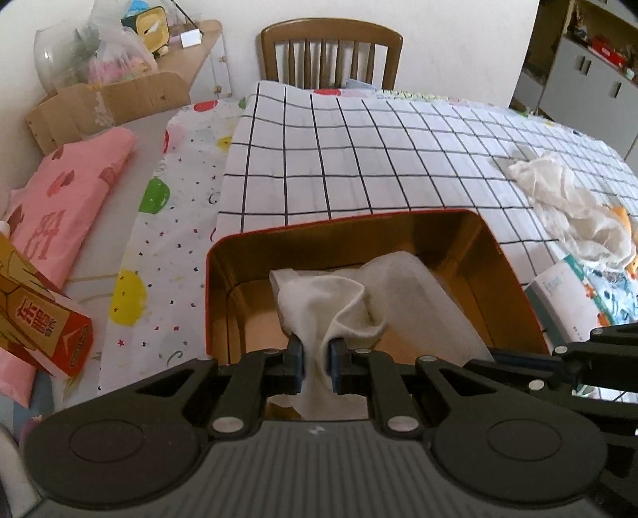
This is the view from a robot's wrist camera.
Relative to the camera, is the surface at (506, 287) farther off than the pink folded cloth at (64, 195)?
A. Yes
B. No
B.
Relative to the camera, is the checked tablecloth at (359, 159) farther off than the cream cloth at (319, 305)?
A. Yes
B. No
A.
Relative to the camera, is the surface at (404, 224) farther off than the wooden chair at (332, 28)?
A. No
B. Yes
A.
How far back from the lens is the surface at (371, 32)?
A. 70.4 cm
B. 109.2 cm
A.
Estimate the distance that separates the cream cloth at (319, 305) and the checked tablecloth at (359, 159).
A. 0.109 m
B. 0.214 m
B.
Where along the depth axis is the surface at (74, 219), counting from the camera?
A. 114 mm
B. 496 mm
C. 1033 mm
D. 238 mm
D.
